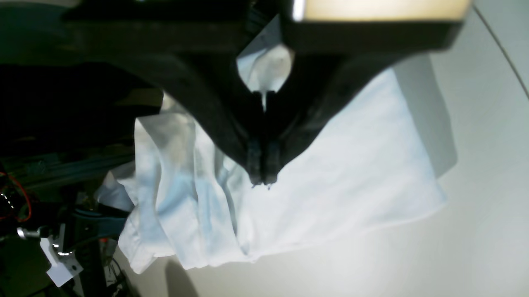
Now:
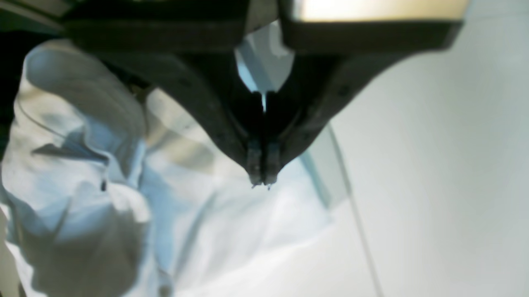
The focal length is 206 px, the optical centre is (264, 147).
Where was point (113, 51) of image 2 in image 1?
on the gripper
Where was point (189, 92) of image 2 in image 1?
on the gripper
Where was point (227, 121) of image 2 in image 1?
on the gripper
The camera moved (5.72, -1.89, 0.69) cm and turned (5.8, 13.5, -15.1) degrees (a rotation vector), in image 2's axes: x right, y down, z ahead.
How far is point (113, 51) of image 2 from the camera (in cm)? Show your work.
Match in image 1: it moves with the camera, so can't triangulate
Estimated depth ≈ 4.6 cm
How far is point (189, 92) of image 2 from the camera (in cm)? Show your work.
Match in image 1: it moves with the camera, so can't triangulate
Estimated depth ≈ 6.0 cm
